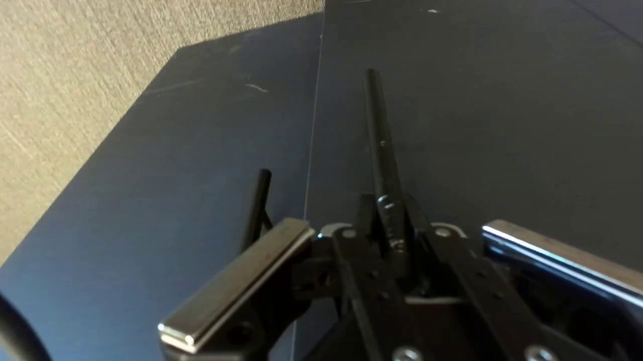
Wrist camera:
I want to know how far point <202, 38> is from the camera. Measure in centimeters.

89.4 centimeters

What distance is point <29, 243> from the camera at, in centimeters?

37.4 centimeters

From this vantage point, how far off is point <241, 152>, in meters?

0.413 meters

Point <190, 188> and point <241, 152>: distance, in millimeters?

69 millimeters

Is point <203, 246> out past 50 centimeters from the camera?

No

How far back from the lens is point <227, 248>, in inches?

11.9 inches

